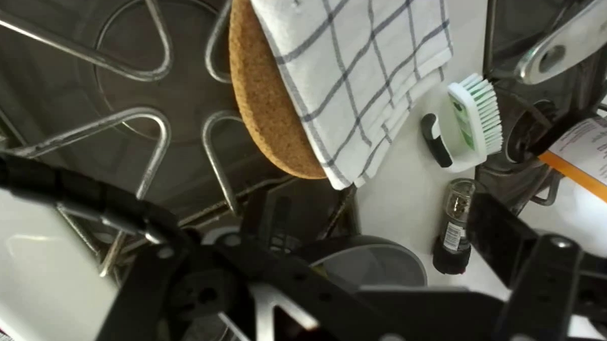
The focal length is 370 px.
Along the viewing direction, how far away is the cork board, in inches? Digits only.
8.5

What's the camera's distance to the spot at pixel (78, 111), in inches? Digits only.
9.2

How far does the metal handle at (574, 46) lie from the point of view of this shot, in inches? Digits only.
14.3

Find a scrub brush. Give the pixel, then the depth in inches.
(471, 121), 13.4 in

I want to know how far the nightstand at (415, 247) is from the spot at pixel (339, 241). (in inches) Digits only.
not in frame

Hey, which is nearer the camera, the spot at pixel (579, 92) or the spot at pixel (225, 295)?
spot at pixel (225, 295)

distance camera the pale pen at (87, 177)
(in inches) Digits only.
no pale pen in this image

